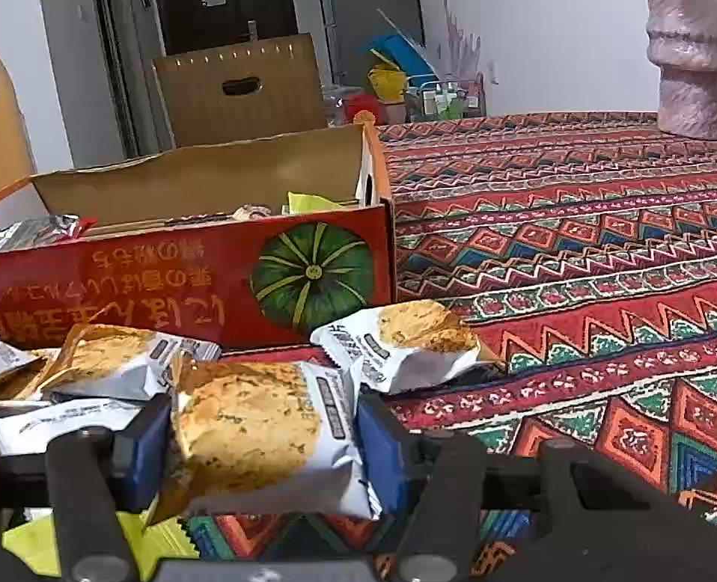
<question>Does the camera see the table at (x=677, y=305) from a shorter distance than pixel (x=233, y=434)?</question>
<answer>no</answer>
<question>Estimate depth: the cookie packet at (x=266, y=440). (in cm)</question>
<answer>It's roughly 11.5 cm from the lens.</answer>
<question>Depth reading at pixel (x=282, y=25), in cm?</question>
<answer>Estimated at 447.2 cm.</answer>
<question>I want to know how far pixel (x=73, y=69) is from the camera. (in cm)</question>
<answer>Roughly 267.9 cm from the viewpoint.</answer>
